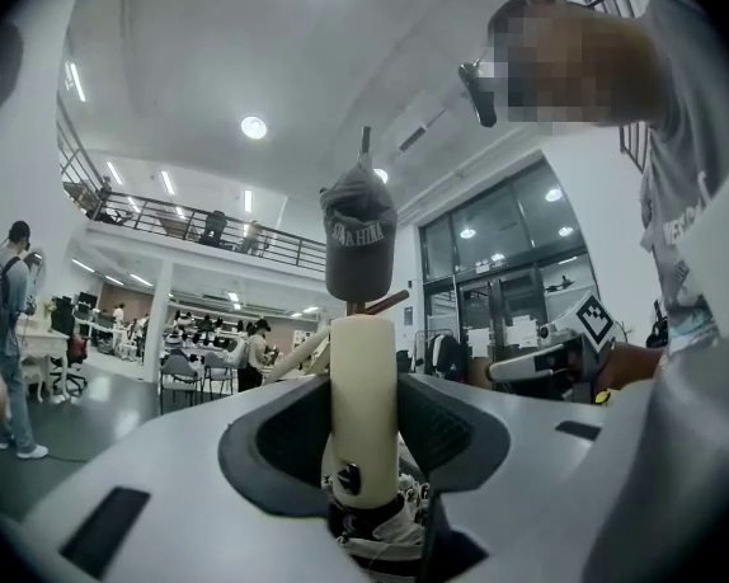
What's the z-distance of the spot at pixel <427, 264> from the camera? Use a full sentence.
Answer:
The camera sees the spot at pixel <427, 264> at a depth of 484 cm.
Can you see the cap?
Answer:
yes
